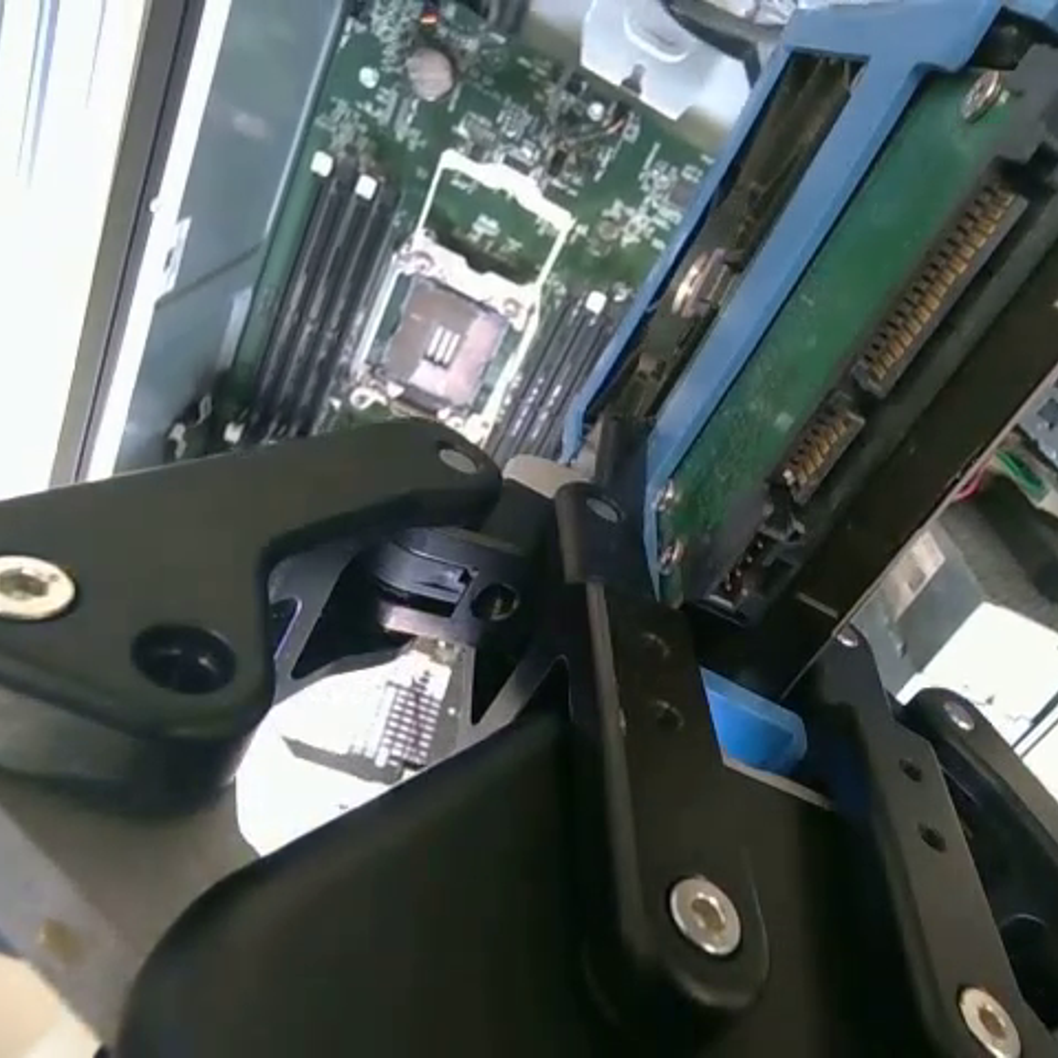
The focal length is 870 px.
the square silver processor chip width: 0.047 metres.
